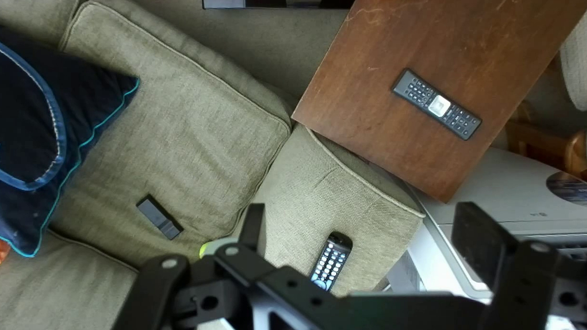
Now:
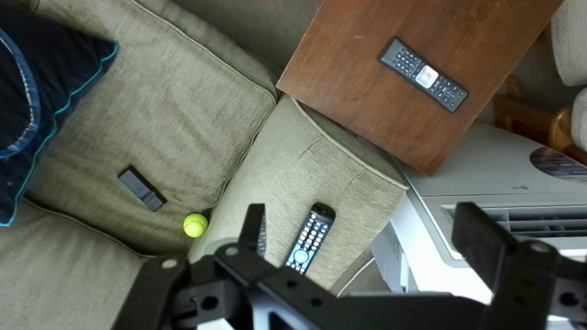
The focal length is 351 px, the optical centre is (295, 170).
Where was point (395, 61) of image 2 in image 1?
[407, 92]
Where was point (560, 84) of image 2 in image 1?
[573, 108]
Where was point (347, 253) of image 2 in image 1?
[365, 282]
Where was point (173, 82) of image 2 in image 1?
[191, 114]
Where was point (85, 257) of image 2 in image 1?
[103, 286]
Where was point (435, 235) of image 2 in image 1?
[455, 264]
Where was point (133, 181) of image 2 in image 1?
[151, 210]
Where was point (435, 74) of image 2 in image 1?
[448, 103]
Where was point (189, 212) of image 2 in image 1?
[205, 240]
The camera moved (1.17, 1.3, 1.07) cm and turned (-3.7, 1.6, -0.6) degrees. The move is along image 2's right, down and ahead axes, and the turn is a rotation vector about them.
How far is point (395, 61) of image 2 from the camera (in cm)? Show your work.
Same point in image 1: (407, 92)
Lens distortion: small
Corrected for the turn = (407, 92) rotated by (3.7, -1.6, 0.6) degrees = (399, 70)
Parallax in y = 70 - 61 = 9 px, too small to triangulate
Estimated depth ≈ 68.4 cm
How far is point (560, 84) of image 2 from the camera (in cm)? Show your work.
Same point in image 1: (573, 108)
Lens distortion: small
Corrected for the turn = (573, 108) rotated by (3.7, -1.6, 0.6) degrees = (562, 89)
Parallax in y = 89 - 84 = 5 px, too small to triangulate
Estimated depth ≈ 116.9 cm
